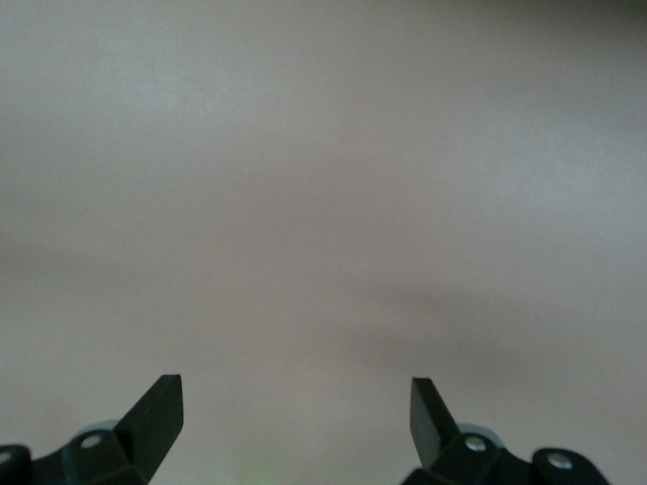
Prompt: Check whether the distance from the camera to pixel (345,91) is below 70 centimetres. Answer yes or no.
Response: Yes

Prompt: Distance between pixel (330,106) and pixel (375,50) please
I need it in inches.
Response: About 3.7 inches

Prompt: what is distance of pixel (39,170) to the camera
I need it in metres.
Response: About 0.539 metres

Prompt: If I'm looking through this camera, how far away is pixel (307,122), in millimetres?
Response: About 535 millimetres

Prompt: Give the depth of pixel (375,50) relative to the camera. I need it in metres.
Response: About 0.520 metres

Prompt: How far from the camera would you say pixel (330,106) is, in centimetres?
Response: About 53.2 centimetres

